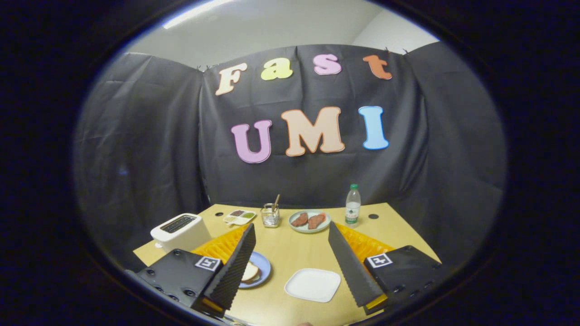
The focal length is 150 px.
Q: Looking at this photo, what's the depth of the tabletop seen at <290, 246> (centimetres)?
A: Approximately 50.2 centimetres.
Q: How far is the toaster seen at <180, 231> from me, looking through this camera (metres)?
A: Approximately 0.319 metres.
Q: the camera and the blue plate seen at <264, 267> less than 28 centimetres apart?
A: No.
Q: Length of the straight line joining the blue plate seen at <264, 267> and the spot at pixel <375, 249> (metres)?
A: Approximately 0.434 metres.
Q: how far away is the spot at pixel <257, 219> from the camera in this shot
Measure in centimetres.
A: Approximately 73.2 centimetres.
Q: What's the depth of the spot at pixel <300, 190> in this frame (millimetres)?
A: Approximately 916 millimetres.
